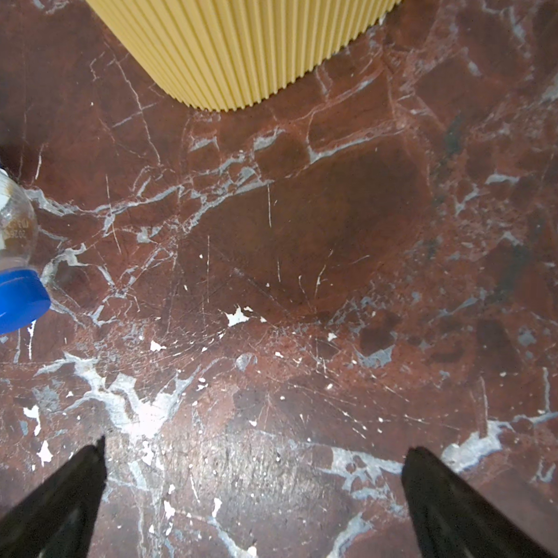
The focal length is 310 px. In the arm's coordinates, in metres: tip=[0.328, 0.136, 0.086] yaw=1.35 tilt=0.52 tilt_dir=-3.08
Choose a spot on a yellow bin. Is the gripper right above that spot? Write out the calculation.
Yellow bin: pixel (222, 53)
Where the gripper would land: (268, 385)
Gap right in the image ≈ -0.014 m
Gap up in the image ≈ 0.139 m
Image right, in the arm's axes = (cos(yaw), sin(yaw)) = (cos(1.35), sin(1.35)) = (0.219, 0.976)
Image up, in the arm's axes = (-sin(yaw), cos(yaw)) = (-0.976, 0.219)
Move = gap right · image right + gap up · image up = -0.014 · (0.219, 0.976) + 0.139 · (-0.976, 0.219) = (-0.139, 0.017) m
Goal = tip + move = (0.328, 0.136) + (-0.139, 0.017) = (0.189, 0.153) m
Length of the move = √((-0.139)² + 0.017²) = 0.140 m
Lined up (within 0.02 m)? 0.140 ≥ 0.02, so no
